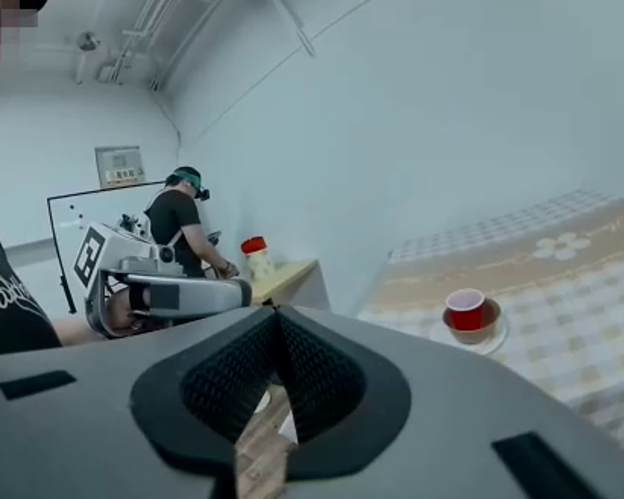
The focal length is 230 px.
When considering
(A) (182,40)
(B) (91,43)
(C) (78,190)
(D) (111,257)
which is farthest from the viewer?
(A) (182,40)

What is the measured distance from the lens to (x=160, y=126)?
1.93m

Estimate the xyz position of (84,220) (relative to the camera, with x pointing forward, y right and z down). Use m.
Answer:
(1.195, -1.662, -0.117)

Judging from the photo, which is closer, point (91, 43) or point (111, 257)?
point (111, 257)

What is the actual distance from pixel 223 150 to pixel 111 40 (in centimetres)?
163.9

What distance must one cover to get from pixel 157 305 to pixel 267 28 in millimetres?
1978

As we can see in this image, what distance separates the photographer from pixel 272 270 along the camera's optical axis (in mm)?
1608

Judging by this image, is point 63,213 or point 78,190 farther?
point 78,190

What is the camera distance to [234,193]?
6.213ft

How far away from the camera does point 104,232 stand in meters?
0.18

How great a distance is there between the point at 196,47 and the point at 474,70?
2.39 metres

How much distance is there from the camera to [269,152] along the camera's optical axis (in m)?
1.58

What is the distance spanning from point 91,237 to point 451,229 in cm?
133.0

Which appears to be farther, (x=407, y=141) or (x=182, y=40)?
(x=182, y=40)

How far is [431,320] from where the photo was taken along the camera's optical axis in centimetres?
55.3

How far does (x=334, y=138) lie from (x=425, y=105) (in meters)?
0.56

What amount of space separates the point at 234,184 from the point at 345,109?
114.4cm

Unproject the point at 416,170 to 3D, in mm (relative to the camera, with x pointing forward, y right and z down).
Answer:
(1159, 581, -403)

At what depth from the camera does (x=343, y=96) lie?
3.867 feet

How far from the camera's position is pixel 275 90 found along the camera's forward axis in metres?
1.36

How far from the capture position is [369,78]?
3.510ft

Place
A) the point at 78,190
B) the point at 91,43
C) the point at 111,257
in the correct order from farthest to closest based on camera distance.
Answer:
the point at 78,190, the point at 91,43, the point at 111,257

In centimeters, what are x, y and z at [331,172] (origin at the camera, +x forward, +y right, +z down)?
(140.3, 13.5, -48.6)
